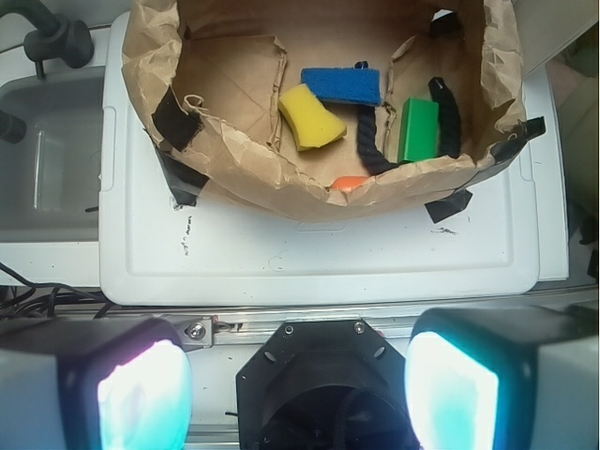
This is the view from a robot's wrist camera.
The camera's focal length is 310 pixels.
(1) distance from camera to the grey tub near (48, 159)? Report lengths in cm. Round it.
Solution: 37
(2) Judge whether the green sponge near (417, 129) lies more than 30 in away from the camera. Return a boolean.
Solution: false
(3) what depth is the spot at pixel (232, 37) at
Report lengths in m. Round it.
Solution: 0.29
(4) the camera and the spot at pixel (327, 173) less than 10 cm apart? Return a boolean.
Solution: false
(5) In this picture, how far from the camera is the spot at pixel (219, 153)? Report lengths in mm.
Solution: 170
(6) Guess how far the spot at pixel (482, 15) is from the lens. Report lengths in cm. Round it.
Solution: 19
